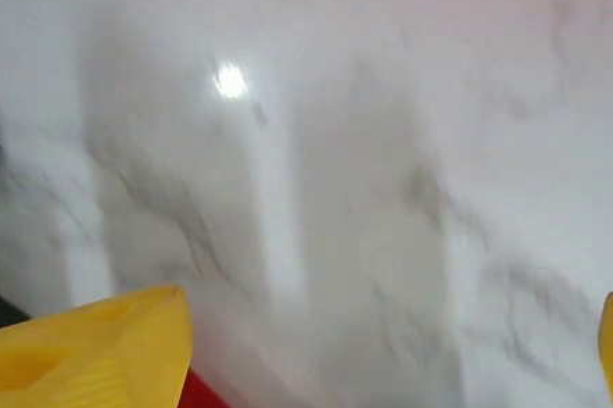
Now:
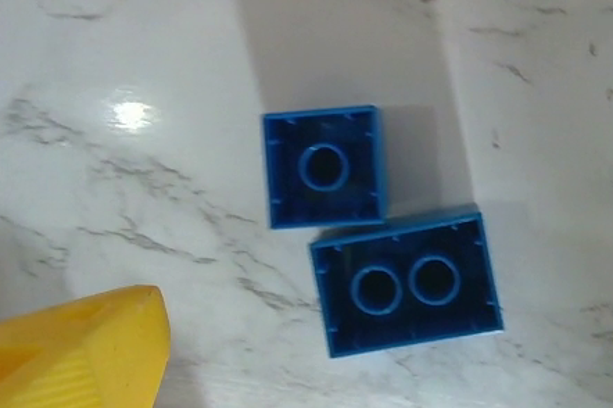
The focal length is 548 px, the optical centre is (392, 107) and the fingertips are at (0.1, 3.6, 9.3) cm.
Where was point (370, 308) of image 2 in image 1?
out of view
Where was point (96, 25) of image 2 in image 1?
[524, 115]
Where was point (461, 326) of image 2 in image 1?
out of view
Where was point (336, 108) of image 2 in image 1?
out of view
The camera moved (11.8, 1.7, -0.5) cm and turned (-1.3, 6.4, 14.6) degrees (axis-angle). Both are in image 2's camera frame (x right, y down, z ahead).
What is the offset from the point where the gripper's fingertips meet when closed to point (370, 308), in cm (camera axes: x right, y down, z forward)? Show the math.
Match in image 1: out of view, so can't triangulate
Depth ≈ 14.5 cm
Right of the camera = (x - centre x) × depth / focal length = (370 - 392) × 14.5 / 548 = -0.6 cm
Down from the camera = (y - centre y) × depth / focal length = (308 - 107) × 14.5 / 548 = 5.3 cm
From the fingertips = (right, down, depth) - fingertips = (-0.6, 5.3, 14.5) - (0.1, 3.6, 9.3) = (-0.7, 1.7, 5.2) cm
Would closing now pinch that exact spot? no
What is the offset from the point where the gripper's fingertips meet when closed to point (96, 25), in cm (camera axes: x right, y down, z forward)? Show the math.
Match in image 1: (524, 115)
Lens distortion: small
Without the rotation = (524, 115) rotated by (1.3, -6.4, -14.6) degrees = (458, 77)
Parallax in x = 458 - 96 = 362 px
Pixels from centre = 458 - 392 = 66 px
Depth = (focal length × move right - pixels from centre × move ahead) / parallax = (548 × 11.8 - 66 × (-0.5)) / 362 = (6466.4 - (-33)) / 362 = 6499.4 / 362 = 18.0 cm
Right of the camera = (x - centre x) × depth / focal length = (96 - 392) × 18.0 / 548 = -9.7 cm
Down from the camera = (y - centre y) × depth / focal length = (25 - 107) × 18.0 / 548 = -2.7 cm
From the fingertips = (right, down, depth) - fingertips = (-9.7, -2.7, 18.0) - (0.1, 3.6, 9.3) = (-9.8, -6.3, 8.7) cm
Would closing now pinch that exact spot? no
